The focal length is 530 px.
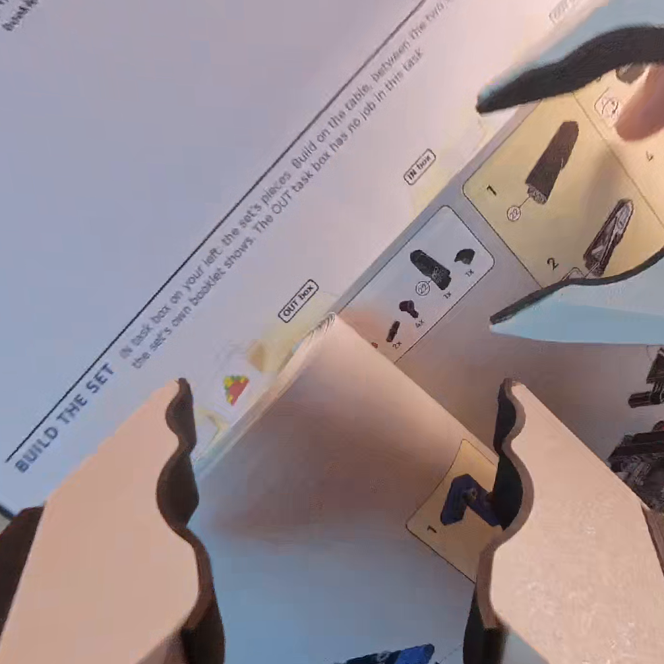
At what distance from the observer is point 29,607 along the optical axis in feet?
0.22

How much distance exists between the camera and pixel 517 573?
2.81 inches

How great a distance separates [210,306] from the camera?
0.576ft

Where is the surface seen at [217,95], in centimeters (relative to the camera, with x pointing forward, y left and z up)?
(18.2, 3.4, 6.9)

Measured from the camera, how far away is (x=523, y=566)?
0.238ft

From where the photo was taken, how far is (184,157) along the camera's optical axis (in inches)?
7.05

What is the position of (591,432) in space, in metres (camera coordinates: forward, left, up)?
(0.186, -0.095, -0.038)

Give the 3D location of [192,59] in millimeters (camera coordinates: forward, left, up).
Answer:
(182, 41, 79)

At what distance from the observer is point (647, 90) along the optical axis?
186 millimetres

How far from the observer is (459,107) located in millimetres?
190

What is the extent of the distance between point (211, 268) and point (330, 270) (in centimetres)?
3.8

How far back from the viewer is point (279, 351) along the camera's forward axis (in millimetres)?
178

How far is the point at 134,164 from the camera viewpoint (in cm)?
17.7
